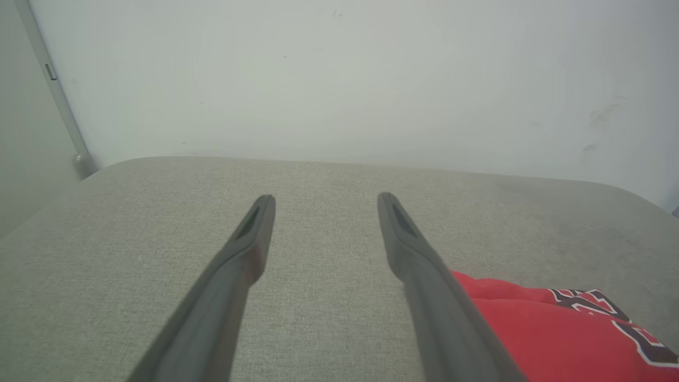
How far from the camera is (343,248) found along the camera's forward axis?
0.983ft

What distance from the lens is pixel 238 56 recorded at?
58.5cm

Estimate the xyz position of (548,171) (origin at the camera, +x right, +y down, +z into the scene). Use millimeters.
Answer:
(628, -30, 755)

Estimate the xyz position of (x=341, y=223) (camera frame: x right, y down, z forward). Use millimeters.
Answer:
(5, 54, 338)

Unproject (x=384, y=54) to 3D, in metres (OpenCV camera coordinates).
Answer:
(0.105, -0.286, 0.583)

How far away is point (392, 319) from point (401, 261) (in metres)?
0.187

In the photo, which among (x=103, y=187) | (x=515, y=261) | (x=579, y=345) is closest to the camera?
(x=579, y=345)

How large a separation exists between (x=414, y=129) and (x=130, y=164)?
2.050 ft

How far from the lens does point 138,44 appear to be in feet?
1.864

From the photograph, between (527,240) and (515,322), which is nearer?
(515,322)

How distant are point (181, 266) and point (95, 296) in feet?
0.237

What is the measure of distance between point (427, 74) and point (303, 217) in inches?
18.73

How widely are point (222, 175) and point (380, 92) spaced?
411mm

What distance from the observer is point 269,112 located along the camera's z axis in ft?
2.145

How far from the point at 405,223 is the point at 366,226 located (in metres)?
0.253

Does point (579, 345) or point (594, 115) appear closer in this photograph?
point (579, 345)

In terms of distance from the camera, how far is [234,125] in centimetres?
67.3

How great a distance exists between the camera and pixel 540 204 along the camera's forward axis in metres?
0.423

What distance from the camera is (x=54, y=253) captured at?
265 millimetres

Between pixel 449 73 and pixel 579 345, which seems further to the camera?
pixel 449 73

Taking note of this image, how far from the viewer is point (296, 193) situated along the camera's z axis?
15.43 inches

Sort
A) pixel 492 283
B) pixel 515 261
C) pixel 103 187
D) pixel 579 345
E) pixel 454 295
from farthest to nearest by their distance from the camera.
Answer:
pixel 103 187
pixel 515 261
pixel 492 283
pixel 579 345
pixel 454 295

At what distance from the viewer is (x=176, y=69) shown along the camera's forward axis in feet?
1.963
